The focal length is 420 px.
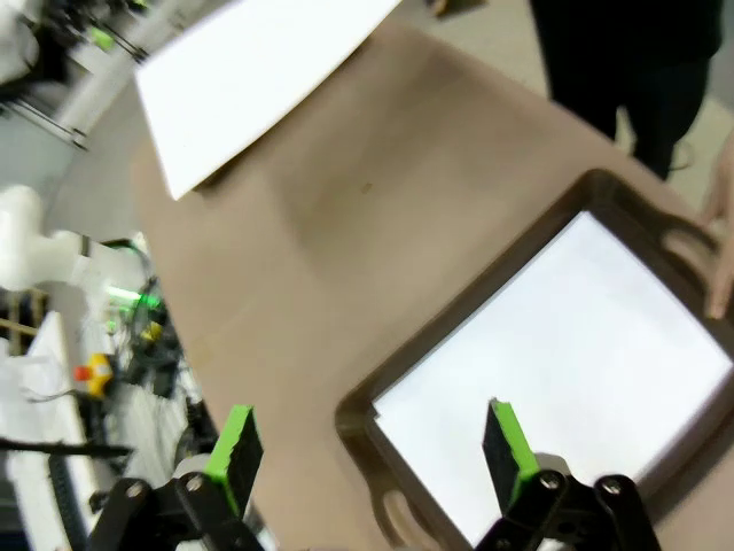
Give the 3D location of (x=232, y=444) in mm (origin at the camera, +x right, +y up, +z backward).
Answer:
(-41, -46, -110)

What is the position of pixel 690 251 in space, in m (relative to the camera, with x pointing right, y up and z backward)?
(0.311, 0.035, -0.320)

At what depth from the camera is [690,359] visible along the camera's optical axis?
29.8 cm

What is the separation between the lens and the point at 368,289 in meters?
0.469

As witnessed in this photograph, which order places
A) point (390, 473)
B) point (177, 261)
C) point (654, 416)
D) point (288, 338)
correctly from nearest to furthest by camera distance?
point (654, 416), point (390, 473), point (288, 338), point (177, 261)

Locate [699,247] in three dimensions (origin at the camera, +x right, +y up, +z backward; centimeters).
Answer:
(31.8, 3.9, -31.5)

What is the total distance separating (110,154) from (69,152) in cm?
112.2

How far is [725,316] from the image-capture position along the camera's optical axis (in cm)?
29.1

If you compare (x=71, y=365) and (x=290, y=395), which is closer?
(x=290, y=395)

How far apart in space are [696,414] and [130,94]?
4.151 meters

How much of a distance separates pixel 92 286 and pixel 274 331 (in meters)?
0.568

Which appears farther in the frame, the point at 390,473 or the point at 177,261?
the point at 177,261

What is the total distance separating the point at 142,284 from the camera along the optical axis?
0.849m

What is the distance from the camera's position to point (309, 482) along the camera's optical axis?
43.0 cm

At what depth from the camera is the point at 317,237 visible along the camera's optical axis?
52.2 centimetres

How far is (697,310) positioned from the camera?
307mm

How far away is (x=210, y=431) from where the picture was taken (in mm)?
655

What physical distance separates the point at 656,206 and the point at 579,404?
0.206 meters

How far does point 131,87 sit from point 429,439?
4052 millimetres

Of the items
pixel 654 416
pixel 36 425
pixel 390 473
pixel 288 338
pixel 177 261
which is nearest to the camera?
pixel 654 416

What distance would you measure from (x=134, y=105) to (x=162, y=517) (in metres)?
3.767

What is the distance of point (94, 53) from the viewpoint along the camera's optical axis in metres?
2.818
